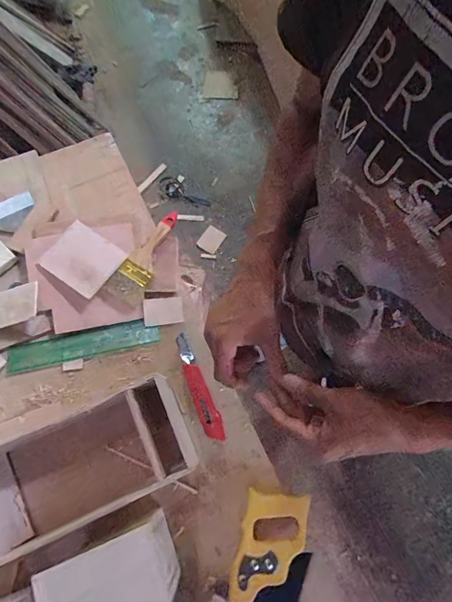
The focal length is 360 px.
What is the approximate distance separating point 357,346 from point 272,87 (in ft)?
6.093

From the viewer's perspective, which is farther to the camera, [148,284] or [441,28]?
[148,284]

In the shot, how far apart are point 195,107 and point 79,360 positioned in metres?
1.601

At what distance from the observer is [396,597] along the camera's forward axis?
122.0 centimetres

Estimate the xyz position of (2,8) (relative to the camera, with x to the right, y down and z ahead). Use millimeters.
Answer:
(-1023, -1342, 1637)

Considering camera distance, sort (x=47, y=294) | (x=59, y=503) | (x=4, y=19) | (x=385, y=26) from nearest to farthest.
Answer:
(x=385, y=26)
(x=59, y=503)
(x=47, y=294)
(x=4, y=19)

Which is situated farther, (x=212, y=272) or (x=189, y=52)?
(x=189, y=52)

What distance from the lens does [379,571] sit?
1.250m

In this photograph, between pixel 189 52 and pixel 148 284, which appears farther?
pixel 189 52

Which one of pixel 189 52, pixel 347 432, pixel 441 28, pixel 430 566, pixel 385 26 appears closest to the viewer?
pixel 441 28

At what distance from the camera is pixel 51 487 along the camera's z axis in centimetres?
57.4

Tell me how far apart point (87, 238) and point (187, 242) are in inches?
36.03

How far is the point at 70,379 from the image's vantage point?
2.036 feet

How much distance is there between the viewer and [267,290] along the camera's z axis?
0.400 metres

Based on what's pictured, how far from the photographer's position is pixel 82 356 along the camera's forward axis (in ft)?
2.062

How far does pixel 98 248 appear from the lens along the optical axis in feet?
2.103

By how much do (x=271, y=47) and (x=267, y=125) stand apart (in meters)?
0.440

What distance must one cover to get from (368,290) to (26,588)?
1.915 ft

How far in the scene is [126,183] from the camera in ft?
2.438

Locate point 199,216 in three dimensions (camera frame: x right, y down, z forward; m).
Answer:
(-0.119, -0.378, 1.589)

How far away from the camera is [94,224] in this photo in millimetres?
675

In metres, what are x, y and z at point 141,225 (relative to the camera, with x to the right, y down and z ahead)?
(-0.159, -0.145, 0.682)

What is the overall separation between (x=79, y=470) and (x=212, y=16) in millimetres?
2318
